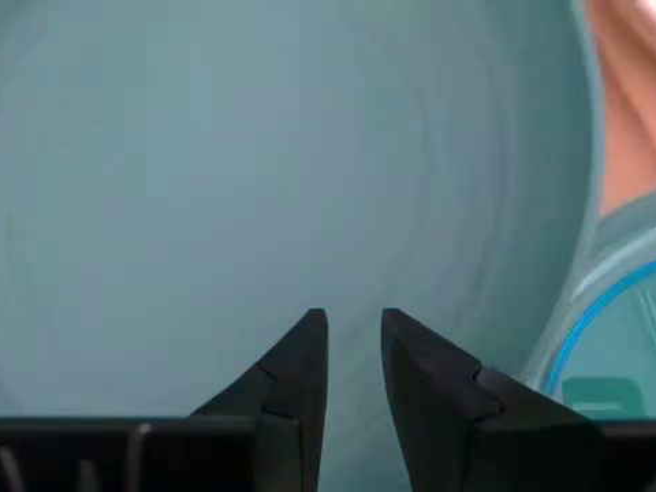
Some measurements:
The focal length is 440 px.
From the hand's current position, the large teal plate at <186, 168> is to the left.
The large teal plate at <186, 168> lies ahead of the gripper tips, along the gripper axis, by 7.2 centimeters.
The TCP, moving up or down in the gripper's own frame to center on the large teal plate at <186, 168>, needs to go 2.5 centimeters up.
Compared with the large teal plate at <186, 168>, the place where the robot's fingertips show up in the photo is lower.
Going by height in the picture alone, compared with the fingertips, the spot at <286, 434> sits lower.
